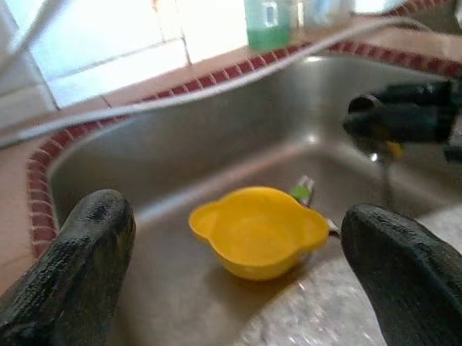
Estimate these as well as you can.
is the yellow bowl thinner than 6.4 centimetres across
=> No
